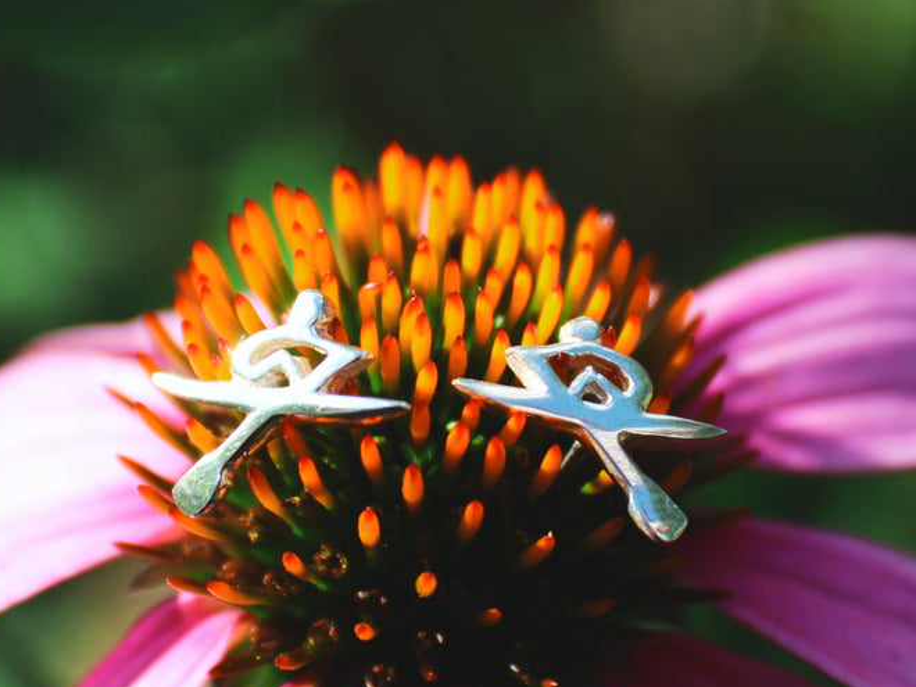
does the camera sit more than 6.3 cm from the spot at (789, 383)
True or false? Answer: True.
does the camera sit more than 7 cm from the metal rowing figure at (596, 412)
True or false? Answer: True.
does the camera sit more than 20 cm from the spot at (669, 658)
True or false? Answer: False.
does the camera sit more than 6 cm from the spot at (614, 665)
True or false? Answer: True.
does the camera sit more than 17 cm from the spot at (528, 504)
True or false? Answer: False.
